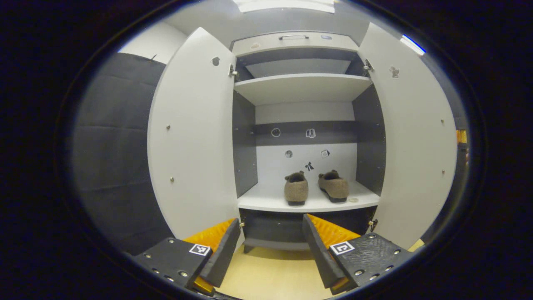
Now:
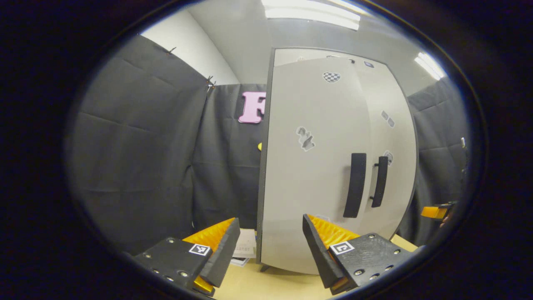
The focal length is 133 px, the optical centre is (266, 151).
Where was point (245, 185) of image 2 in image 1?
hidden
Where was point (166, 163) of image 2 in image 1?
hidden
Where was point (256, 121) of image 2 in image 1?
hidden
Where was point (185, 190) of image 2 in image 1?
hidden
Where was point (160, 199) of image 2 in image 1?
hidden
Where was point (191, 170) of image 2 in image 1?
hidden
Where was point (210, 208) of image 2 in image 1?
hidden
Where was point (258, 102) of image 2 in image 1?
hidden
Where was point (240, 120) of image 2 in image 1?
hidden
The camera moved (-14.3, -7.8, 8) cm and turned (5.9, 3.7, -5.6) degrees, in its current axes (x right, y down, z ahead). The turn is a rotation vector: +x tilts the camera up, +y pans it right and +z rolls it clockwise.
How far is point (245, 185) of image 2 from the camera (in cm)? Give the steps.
Match in image 1: hidden, so can't triangulate
Depth ≈ 92.3 cm
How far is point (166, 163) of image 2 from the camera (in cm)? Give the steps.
Match in image 1: hidden, so can't triangulate
Depth ≈ 72.7 cm
